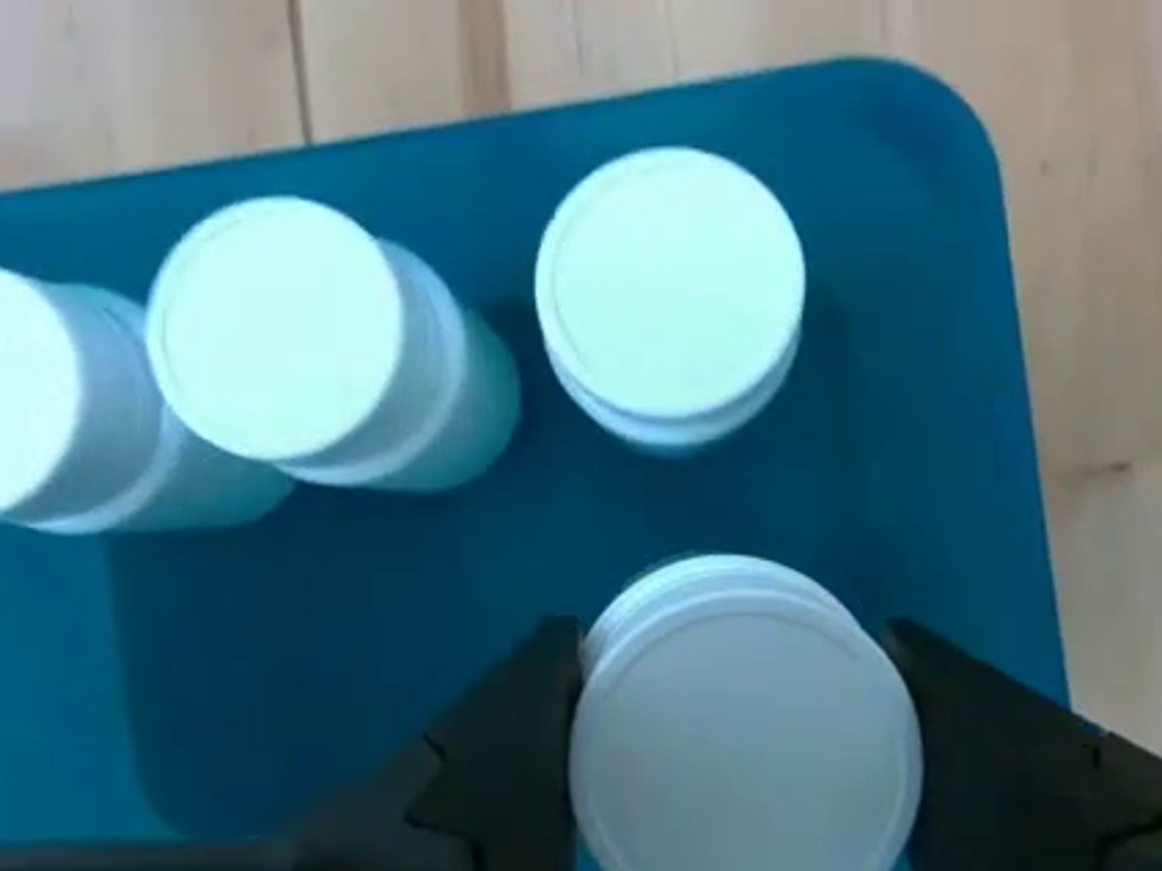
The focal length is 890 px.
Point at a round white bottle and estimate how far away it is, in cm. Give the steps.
Location: (333, 372)
Edges: (289, 471), (380, 244)
Size in pixels = √((380 − 289)² + (471 − 244)²) = 245 px
Physical size ≈ 3.2 cm
Distance = focal length × physical size ÷ size in pixels = 890 × 3.2 ÷ 245 = 11.6 cm
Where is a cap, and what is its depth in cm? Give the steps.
Location: (671, 276)
Edges: (670, 149), (670, 416)
Size in pixels = 416 − 149 = 267 px
Physical size ≈ 3.5 cm
Distance = focal length × physical size ÷ size in pixels = 890 × 3.5 ÷ 267 = 11.7 cm
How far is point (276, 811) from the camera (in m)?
0.191
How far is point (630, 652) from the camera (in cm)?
8.8
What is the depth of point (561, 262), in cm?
11.6
